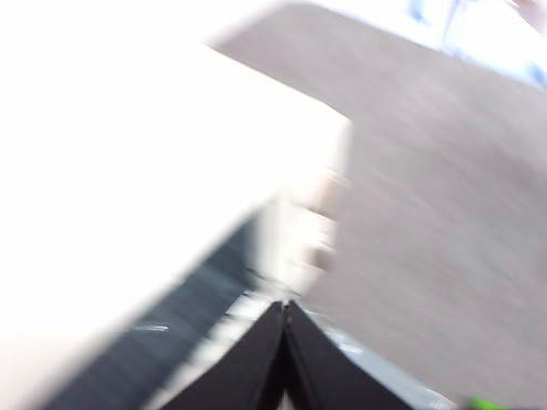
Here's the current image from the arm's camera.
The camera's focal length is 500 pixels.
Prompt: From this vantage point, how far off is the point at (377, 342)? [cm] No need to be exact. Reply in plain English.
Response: That's 47 cm.

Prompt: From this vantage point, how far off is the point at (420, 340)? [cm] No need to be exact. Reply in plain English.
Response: That's 47 cm.

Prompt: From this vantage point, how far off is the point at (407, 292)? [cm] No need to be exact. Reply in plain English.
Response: That's 51 cm.

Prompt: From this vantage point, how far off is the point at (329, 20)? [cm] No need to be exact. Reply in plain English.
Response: That's 88 cm.

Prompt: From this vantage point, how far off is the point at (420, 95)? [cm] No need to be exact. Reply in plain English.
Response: That's 74 cm.

